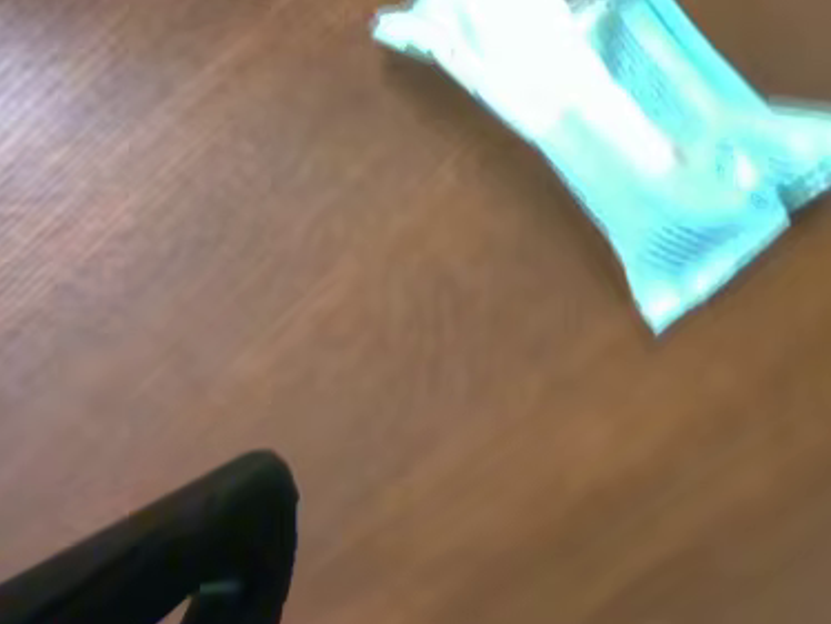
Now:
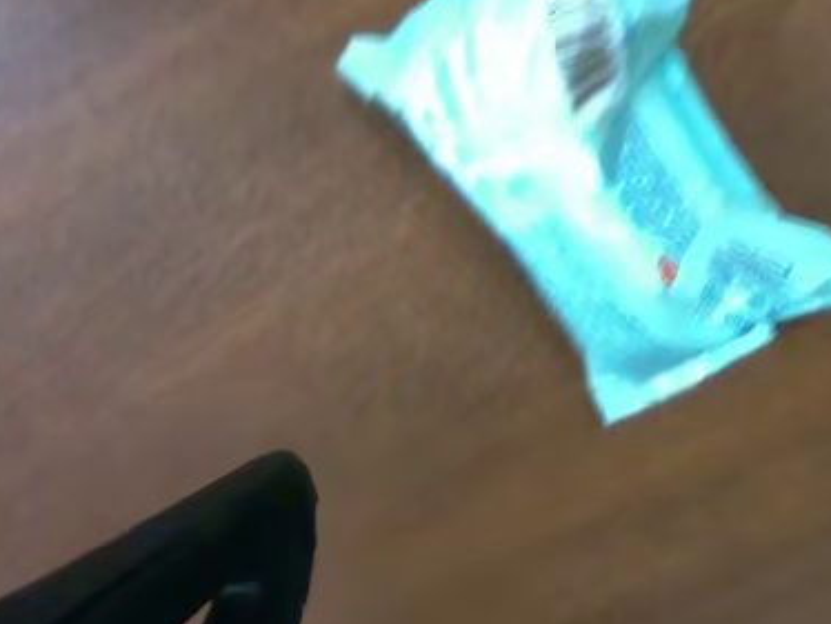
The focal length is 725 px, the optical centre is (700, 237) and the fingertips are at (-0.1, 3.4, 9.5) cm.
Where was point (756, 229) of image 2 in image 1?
[753, 120]
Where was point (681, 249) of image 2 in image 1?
[690, 140]
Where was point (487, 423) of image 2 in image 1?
[548, 357]
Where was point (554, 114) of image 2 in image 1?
[556, 20]
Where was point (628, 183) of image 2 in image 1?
[632, 82]
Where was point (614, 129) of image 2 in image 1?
[611, 35]
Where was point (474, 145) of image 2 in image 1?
[494, 63]
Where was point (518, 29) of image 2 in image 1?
out of view
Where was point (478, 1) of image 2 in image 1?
out of view
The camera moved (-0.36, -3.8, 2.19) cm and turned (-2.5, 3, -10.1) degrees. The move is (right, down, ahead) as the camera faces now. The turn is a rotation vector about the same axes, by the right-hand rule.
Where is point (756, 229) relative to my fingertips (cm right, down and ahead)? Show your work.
Match in image 1: (753, 120)
Lens distortion: small
Without the rotation = (753, 120) rotated by (2.5, -3, 10.1) degrees = (738, 96)
Disparity in y = 96 − 229 = -133 px
Pixels from centre = 96 − 237 = -141 px
Depth = (focal length × move down − pixels from centre × move ahead) ÷ disparity = (725 × (-3.8) − (-141) × 2.19) ÷ (-133) = (-2755 − (-308.79)) ÷ (-133) = -2446.21 ÷ (-133) = 18.4 cm
Right of the camera = (x − centre x) × depth ÷ focal length = (756 − 700) × 18.4 ÷ 725 = 1.4 cm
Down from the camera = (y − centre y) × depth ÷ focal length = (229 − 237) × 18.4 ÷ 725 = -0.2 cm
Offset = (right, down, depth) − fingertips = (1.4, -0.2, 18.4) − (-0.1, 3.4, 9.5) = (1.5, -3.6, 8.9) cm
Between the fingers? no
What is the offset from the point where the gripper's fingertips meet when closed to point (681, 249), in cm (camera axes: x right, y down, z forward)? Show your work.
Match in image 1: (690, 140)
Lens distortion: small
Without the rotation = (690, 140) rotated by (2.5, -3, 10.1) degrees = (672, 104)
Disparity in y = 104 − 249 = -145 px
Pixels from centre = 104 − 237 = -133 px
Depth = (focal length × move down − pixels from centre × move ahead) ÷ disparity = (725 × (-3.8) − (-133) × 2.19) ÷ (-145) = (-2755 − (-291.27)) ÷ (-145) = -2463.73 ÷ (-145) = 17.0 cm
Right of the camera = (x − centre x) × depth ÷ focal length = (681 − 700) × 17.0 ÷ 725 = -0.4 cm
Down from the camera = (y − centre y) × depth ÷ focal length = (249 − 237) × 17.0 ÷ 725 = 0.3 cm
Offset = (right, down, depth) − fingertips = (-0.4, 0.3, 17.0) − (-0.1, 3.4, 9.5) = (-0.3, -3.1, 7.5) cm
Between the fingers? no
